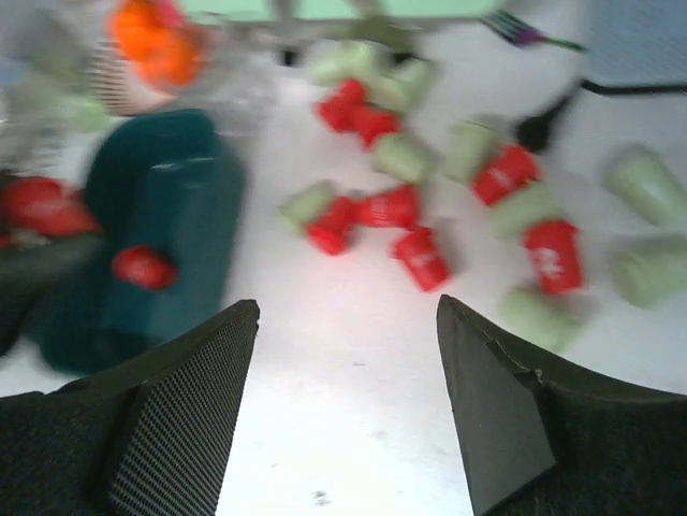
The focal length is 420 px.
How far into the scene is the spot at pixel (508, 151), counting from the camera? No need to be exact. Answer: 12 inches
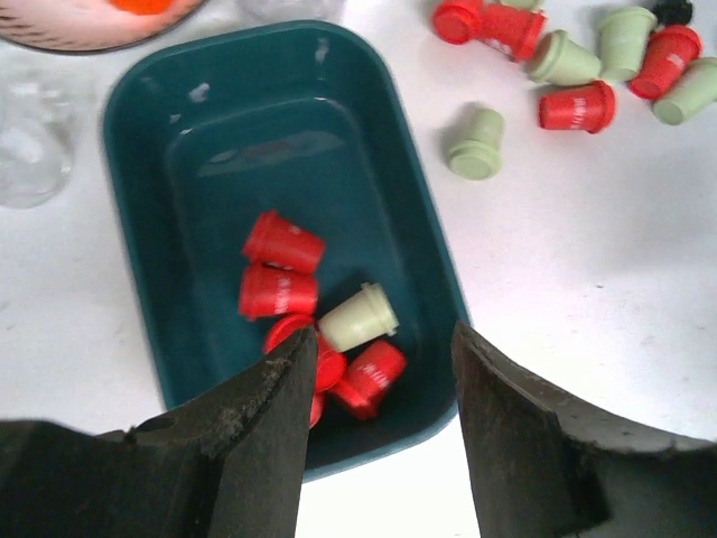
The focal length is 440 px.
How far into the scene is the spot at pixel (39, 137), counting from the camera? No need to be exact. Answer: 11 inches
